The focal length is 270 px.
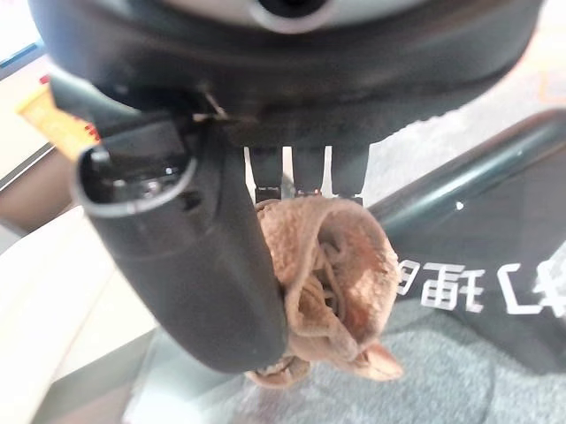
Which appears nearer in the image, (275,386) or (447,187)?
(275,386)

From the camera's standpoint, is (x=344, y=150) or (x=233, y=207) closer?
(x=233, y=207)

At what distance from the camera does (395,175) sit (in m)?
0.248

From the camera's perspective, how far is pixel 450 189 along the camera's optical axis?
19.0cm

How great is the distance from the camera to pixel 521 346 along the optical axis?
12.4cm

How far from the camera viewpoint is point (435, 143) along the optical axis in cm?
24.6

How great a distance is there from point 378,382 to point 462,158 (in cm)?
17.0

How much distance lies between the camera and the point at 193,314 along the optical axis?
0.067 metres

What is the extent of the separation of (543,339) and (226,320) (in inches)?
5.59

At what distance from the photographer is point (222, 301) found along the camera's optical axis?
66 millimetres

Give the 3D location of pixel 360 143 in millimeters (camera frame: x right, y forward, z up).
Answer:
(22, 74, 22)

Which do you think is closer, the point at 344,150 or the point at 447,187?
the point at 344,150

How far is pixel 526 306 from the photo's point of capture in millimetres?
124

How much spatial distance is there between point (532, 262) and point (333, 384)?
12.2cm

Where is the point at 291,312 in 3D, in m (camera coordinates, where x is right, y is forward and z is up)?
(0.002, 0.082, -0.028)

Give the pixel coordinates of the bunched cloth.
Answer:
(331, 283)

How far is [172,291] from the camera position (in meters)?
0.062

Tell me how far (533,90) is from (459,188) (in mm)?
124
